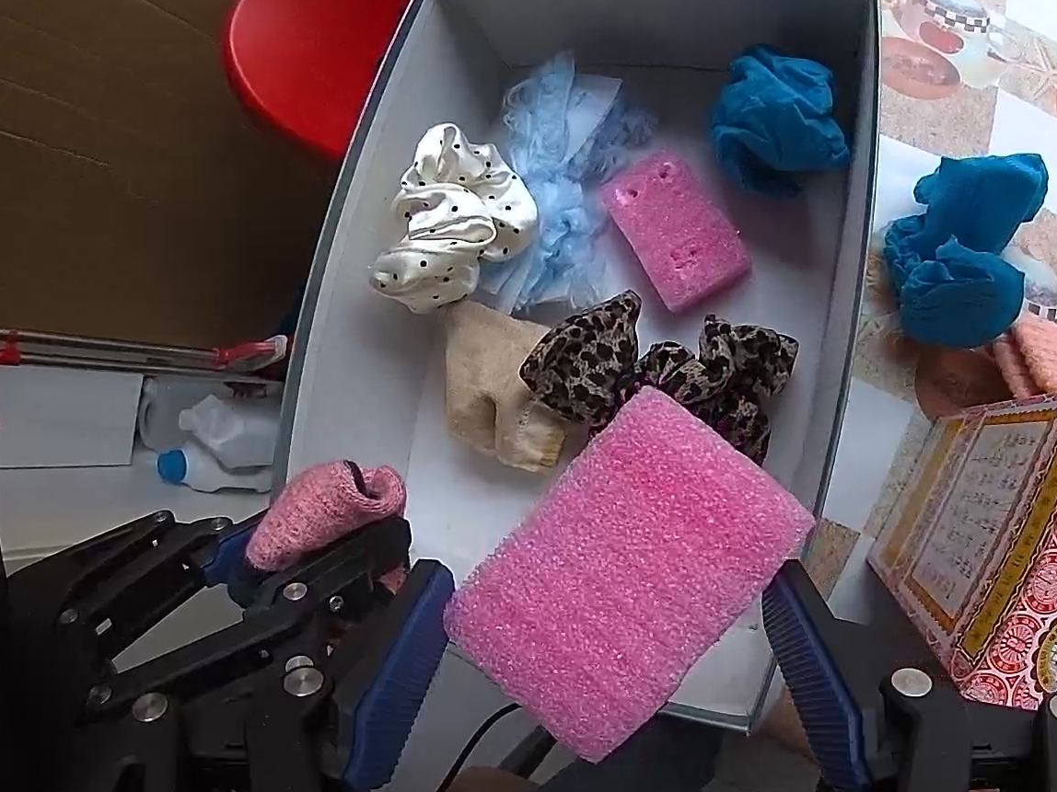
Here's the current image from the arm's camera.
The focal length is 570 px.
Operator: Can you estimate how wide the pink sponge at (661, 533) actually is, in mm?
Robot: Probably around 45 millimetres.
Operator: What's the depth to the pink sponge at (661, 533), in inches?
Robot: Approximately 4.3 inches.
